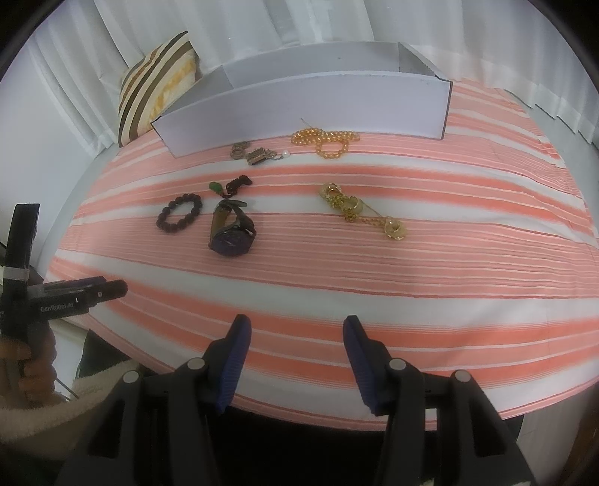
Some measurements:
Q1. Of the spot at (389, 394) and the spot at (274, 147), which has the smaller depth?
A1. The spot at (389, 394)

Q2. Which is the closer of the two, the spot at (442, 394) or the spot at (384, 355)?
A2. The spot at (442, 394)

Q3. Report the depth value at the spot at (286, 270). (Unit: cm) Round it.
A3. 21 centimetres

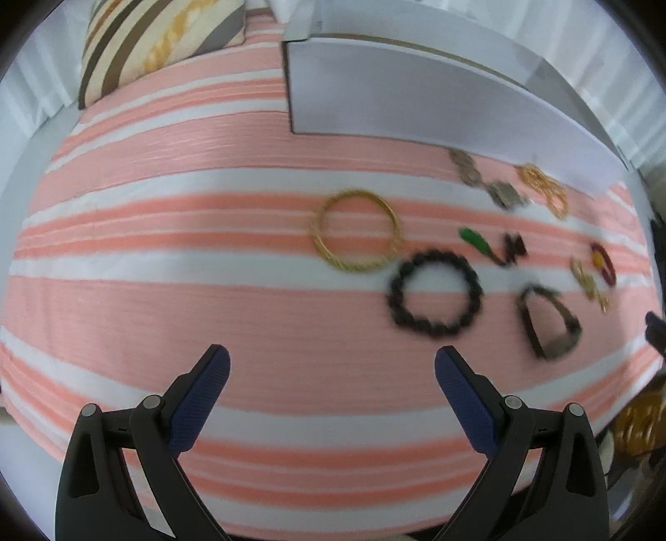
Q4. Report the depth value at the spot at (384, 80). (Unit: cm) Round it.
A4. 15 centimetres

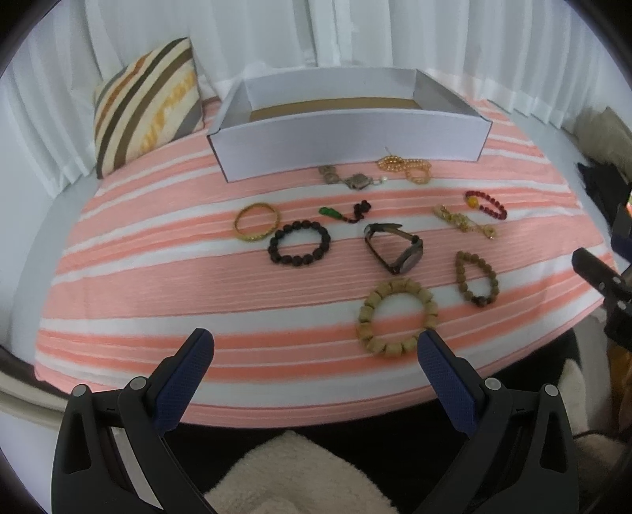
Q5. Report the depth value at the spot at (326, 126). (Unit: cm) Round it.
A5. 32 centimetres

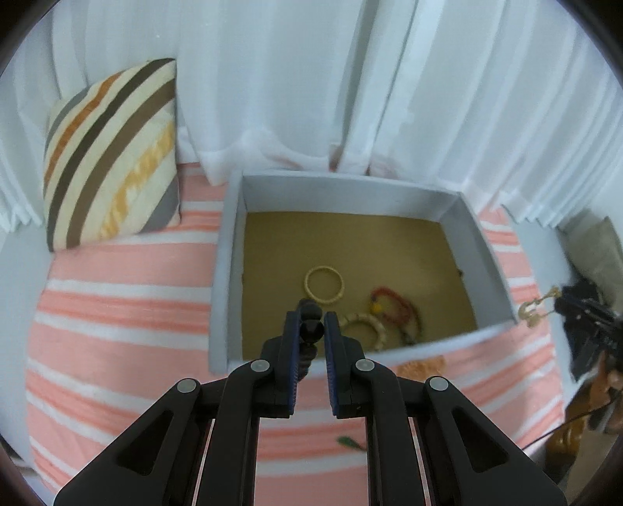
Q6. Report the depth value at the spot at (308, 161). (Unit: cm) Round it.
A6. 45 centimetres

